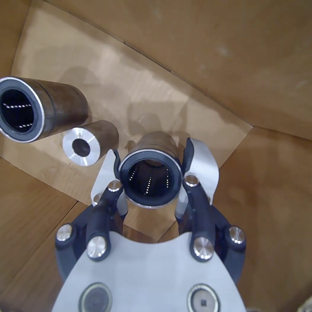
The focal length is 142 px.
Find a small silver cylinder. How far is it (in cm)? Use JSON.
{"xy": [83, 147], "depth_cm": 13.5}
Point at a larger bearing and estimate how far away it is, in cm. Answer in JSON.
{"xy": [17, 109], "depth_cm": 12.1}
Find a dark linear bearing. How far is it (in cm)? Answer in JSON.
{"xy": [151, 177], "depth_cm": 13.1}
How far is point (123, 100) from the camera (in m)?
0.162
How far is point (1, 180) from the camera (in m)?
0.173
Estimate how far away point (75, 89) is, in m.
0.155
